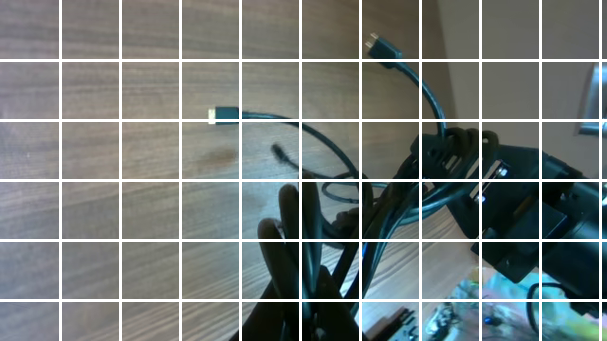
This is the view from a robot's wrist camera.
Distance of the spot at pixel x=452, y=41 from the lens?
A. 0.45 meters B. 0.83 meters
B
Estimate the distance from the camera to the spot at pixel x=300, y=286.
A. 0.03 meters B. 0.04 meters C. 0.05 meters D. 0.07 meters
D
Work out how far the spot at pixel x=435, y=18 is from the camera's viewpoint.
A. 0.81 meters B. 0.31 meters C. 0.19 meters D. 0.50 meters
A
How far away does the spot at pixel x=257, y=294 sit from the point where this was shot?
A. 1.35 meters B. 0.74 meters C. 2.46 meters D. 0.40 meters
D
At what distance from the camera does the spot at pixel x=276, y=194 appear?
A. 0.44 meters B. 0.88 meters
A
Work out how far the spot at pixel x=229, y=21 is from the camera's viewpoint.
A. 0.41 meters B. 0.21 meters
A
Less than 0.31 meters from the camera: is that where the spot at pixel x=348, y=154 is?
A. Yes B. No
B
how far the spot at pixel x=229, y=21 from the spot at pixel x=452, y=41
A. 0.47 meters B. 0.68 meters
B
